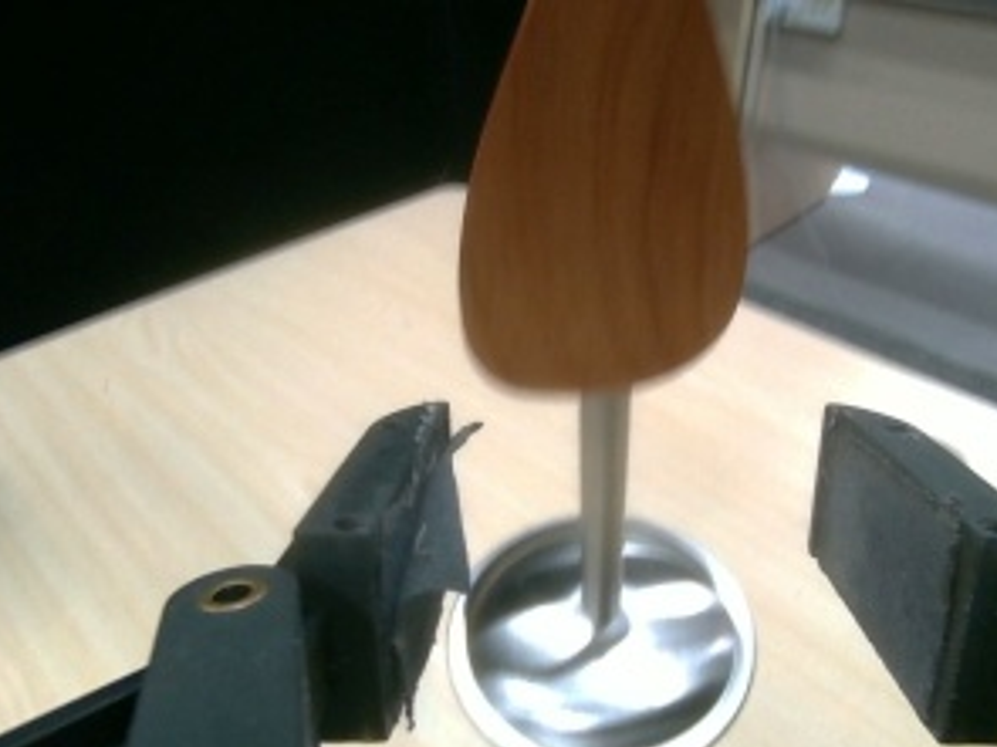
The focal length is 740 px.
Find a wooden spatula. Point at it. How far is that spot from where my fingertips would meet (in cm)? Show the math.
Where the fingertips would meet: pixel (623, 461), depth ≈ 11.2 cm
Wooden spatula: pixel (606, 218), depth ≈ 16.1 cm
Ahead = object depth - fingertip depth = 16.1 - 11.2 = 4.9 cm
Right of the fingertips ≈ 0.0 cm
Down from the fingertips ≈ -5.0 cm
Distance = √(ahead² + right² + down²) = √(4.9² + 0.0² + (-5.0)²) = 7.0 cm
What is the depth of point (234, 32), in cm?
97.4
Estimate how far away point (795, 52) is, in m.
1.691
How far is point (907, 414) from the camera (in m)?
0.493
